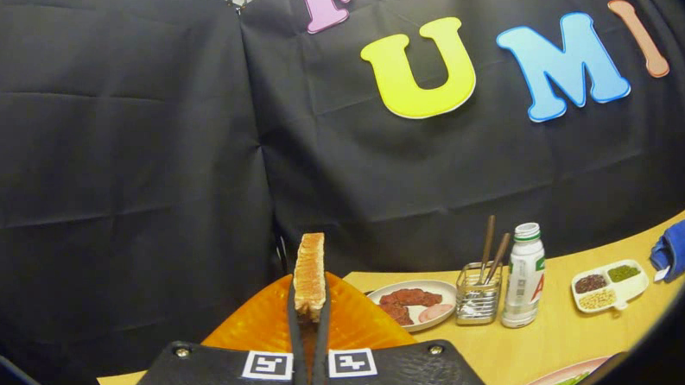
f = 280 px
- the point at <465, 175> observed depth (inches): 24.7
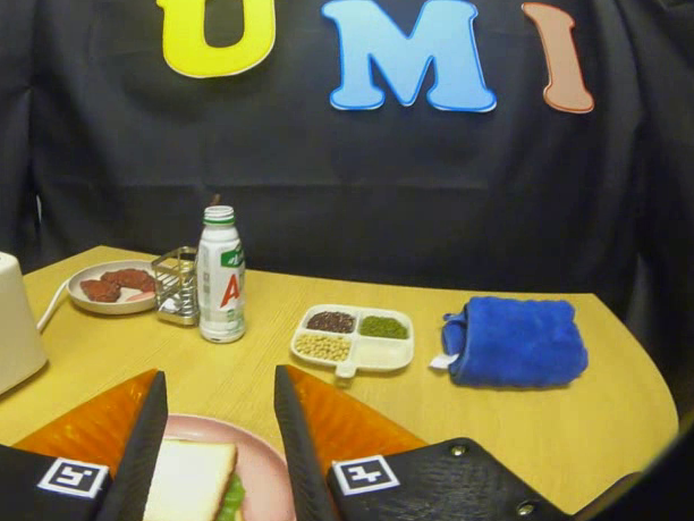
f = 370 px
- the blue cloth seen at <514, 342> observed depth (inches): 15.2
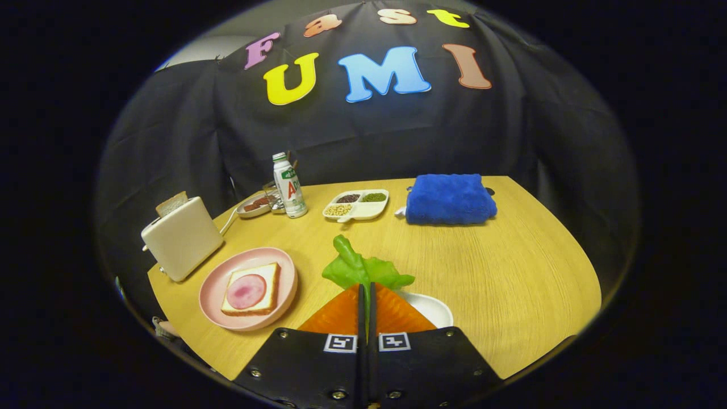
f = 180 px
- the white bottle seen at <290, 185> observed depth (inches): 17.5
